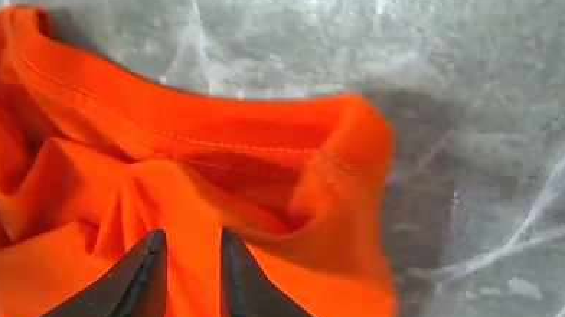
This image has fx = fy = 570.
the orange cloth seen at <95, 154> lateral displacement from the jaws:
45mm to the left
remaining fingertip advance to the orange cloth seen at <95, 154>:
78mm
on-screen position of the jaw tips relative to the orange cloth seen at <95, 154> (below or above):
below
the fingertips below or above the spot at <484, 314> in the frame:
above
